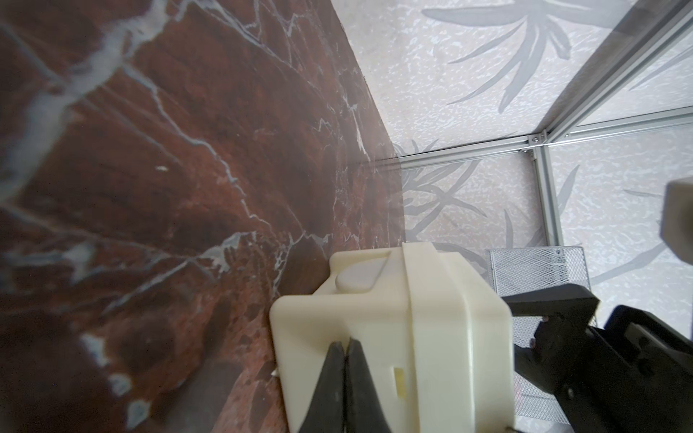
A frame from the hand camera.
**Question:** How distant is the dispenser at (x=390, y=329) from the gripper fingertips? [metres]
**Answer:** 0.020 m

